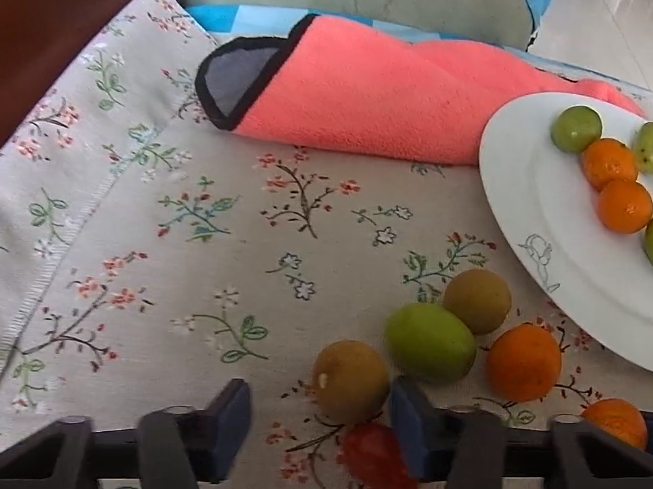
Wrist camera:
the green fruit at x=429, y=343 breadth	33 millimeters.
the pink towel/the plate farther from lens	The pink towel.
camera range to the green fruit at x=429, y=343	174 millimeters.
